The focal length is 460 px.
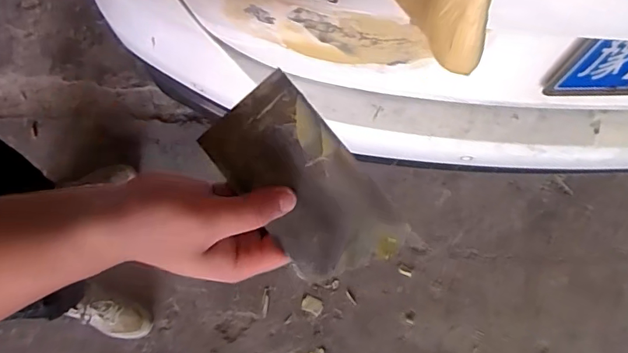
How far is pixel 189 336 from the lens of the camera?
48.26 inches

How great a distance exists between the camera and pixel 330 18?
0.44 meters

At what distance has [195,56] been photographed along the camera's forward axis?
25.96 inches

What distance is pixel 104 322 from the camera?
114.9cm

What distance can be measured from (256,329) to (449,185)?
2.419 feet

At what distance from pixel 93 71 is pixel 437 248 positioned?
1.16m

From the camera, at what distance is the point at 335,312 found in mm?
1301

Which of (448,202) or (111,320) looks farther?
(448,202)

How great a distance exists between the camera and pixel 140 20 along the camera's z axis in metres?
0.65

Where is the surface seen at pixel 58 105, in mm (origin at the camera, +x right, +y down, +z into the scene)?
(-756, -210, 1361)

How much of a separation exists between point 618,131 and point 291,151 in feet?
1.85

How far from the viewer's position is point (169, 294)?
123.6 cm

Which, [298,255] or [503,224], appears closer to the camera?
[298,255]

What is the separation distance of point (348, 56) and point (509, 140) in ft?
0.93

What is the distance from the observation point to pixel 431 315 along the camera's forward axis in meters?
1.28

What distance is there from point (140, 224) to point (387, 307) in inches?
44.49

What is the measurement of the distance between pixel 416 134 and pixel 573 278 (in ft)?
3.78

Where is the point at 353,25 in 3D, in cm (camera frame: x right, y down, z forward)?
(3.7, -14.4, 45.1)

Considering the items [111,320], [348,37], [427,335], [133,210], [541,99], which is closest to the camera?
[133,210]

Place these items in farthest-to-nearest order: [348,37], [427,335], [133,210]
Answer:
[427,335] > [348,37] > [133,210]

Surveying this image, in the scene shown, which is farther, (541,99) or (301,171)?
(541,99)

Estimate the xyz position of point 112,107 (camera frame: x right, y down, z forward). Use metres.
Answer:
(-0.597, -0.203, 1.367)

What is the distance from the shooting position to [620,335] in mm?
1411
